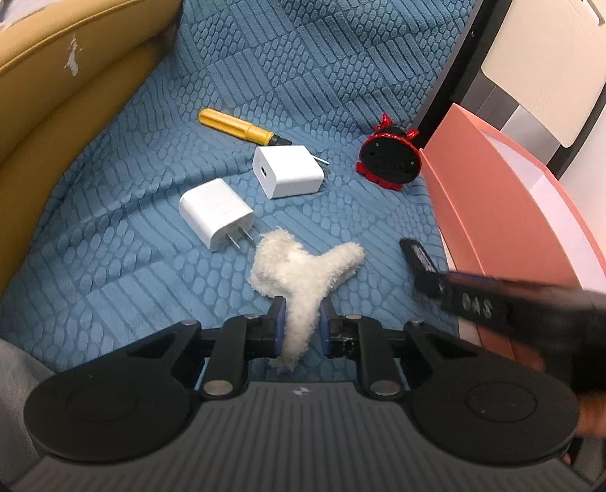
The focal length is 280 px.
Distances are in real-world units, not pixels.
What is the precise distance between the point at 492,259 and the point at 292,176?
0.224 metres

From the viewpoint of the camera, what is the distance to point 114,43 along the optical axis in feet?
0.576

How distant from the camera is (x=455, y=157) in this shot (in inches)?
12.70

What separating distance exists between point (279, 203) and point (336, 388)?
0.736 ft

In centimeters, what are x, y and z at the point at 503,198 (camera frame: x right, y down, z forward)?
(21.2, -4.3, 24.2)

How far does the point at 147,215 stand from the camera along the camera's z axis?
8.41 inches

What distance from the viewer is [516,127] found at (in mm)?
585

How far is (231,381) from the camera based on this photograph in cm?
6.4

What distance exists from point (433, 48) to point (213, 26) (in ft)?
0.963

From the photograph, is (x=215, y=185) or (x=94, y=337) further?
(x=215, y=185)

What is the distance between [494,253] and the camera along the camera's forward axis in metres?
0.248

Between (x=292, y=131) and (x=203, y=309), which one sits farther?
(x=292, y=131)

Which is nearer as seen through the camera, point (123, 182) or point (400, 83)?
point (123, 182)

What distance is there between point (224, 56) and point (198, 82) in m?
0.049

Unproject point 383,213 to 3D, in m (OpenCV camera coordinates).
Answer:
(0.091, -0.029, 0.313)

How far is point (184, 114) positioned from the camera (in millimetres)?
315

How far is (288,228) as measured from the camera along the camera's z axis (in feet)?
0.842

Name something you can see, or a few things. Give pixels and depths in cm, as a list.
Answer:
- yellow screwdriver (237, 126): 31.1 cm
- red-and-black round holder (390, 160): 31.9 cm
- fluffy white hair clip (299, 264): 18.9 cm
